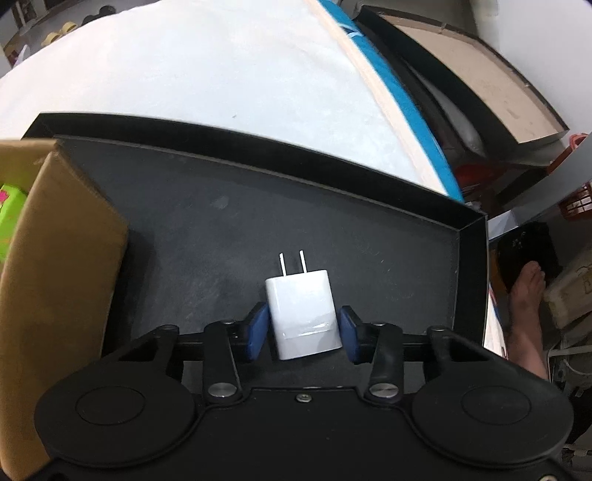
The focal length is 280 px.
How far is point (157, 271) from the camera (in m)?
0.155
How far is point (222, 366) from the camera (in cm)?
6.6
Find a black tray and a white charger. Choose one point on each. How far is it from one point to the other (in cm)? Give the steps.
Black tray: at (212, 202), depth ~ 17.4 cm
White charger: at (300, 299), depth ~ 13.7 cm
Difference in the image plane ~ 8.0 cm
Depth difference = 17.4 - 13.7 = 3.7 cm
Total distance = sqrt(difference in the image plane**2 + depth difference**2) = sqrt(8.0**2 + 3.7**2) = 8.8 cm
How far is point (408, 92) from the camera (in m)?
0.349
